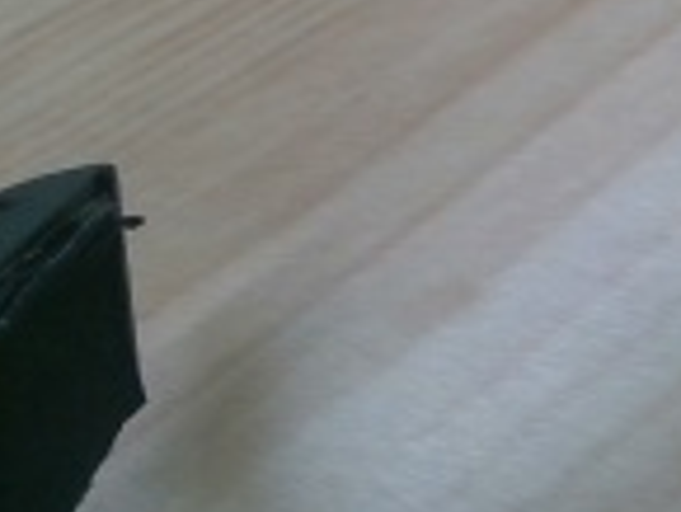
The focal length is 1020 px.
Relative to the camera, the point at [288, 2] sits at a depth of 13.4 cm.
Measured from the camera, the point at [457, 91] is 12.7 cm away.
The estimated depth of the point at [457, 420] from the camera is 11.5 cm.
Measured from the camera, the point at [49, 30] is 13.8 cm away.
